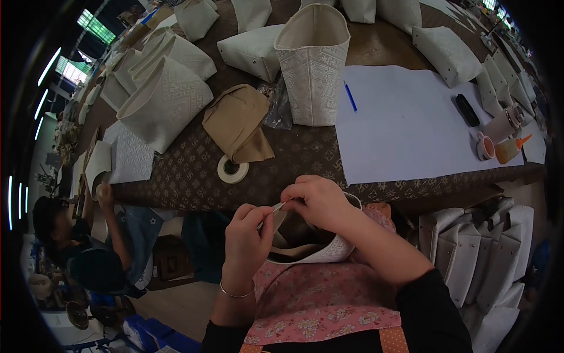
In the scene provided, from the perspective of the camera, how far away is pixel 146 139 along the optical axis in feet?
1.348

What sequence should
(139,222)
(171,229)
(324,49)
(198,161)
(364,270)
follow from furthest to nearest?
(171,229) > (139,222) > (198,161) > (364,270) > (324,49)

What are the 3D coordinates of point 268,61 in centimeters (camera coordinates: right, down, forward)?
(-3.8, -28.2, 36.7)

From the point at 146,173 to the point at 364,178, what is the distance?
64.0 cm

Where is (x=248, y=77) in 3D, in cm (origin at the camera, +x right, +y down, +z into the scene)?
(-10.6, -30.7, 47.3)

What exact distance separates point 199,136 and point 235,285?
39.3cm

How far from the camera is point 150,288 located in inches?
27.59

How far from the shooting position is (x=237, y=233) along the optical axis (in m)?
0.249

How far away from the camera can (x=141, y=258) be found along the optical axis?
2.085 ft

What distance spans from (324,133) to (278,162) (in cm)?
12.4

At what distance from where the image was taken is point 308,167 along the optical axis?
38.1 centimetres

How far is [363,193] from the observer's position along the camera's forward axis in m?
0.350

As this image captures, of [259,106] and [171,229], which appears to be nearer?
[259,106]

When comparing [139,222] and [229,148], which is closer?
[229,148]

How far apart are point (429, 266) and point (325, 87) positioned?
0.367 m

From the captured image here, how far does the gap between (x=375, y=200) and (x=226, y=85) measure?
0.530 metres

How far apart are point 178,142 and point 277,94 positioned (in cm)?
32.1

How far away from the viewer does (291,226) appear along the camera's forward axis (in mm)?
396

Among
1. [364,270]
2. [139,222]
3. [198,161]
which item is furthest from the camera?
[139,222]

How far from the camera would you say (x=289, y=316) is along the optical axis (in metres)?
0.236

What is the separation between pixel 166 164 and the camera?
46.4cm

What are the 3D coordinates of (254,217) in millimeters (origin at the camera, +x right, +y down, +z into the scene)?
(-45, 57, 267)

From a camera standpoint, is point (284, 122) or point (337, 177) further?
point (284, 122)
